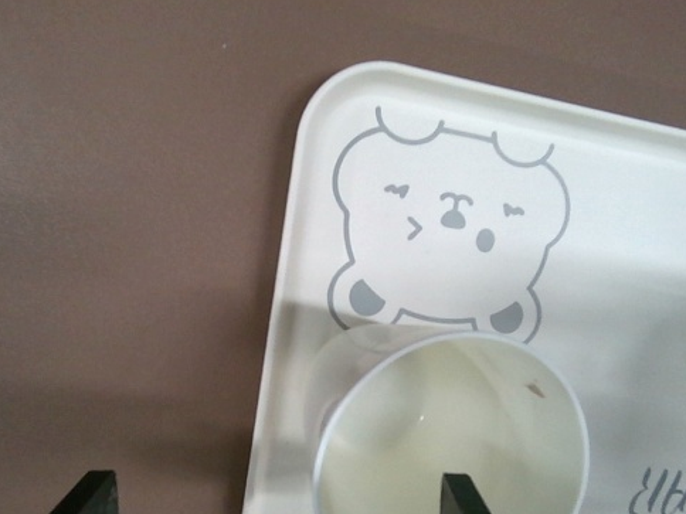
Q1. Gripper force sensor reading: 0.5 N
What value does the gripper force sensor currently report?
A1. The gripper force sensor reports 0.5 N.

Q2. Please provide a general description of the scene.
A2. A white tray with a grey cartoon animal face printed on it rests on a brown surface. A pale, round, open-topped cup stands on the tray and partly overlaps the drawing. Two dark gripper tips are visible at the bottom edge of the view.

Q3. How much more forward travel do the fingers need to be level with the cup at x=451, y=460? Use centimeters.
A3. 4.8 centimetres

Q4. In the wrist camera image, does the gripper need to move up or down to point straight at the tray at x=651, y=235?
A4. Up

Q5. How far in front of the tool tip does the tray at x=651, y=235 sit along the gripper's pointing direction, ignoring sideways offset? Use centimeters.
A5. 8.5 centimetres

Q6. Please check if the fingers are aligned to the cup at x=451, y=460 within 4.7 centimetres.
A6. No

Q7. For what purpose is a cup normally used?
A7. A cup is normally used for holding drinks.

